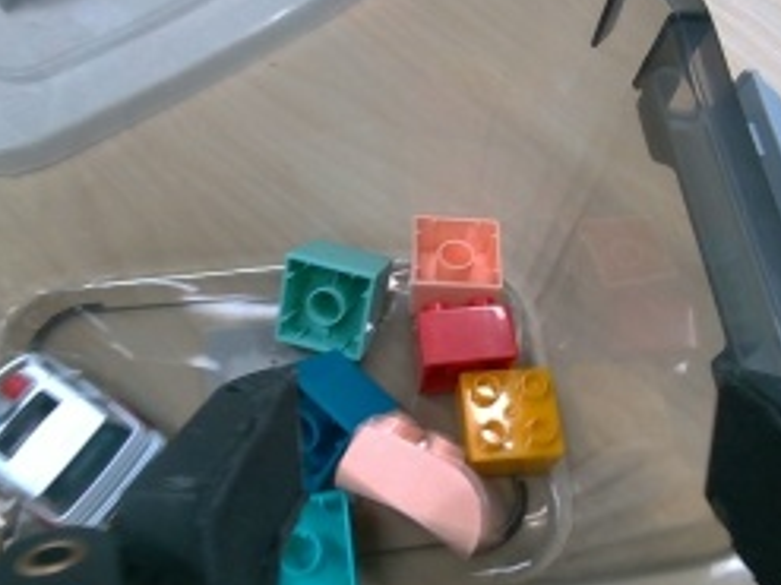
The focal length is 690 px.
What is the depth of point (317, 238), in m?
0.275
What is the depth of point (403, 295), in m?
0.265
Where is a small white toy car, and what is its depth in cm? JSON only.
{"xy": [49, 434], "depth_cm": 19.3}
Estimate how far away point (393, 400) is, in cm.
22.6
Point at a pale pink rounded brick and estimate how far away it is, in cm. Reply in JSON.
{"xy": [418, 485], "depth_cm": 20.1}
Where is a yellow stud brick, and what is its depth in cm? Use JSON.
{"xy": [510, 418], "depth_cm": 22.8}
